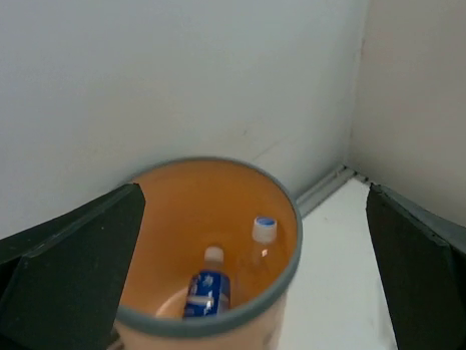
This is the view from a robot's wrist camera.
The answer for where the bottle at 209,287 is vertically in the image relative to the bin at 205,202 is down.
From the camera's view, the hand is located, with respect to the bin at 205,202, on the right.
The bottle is out of line with the gripper, and to fix that it must be moved in the image to the right.
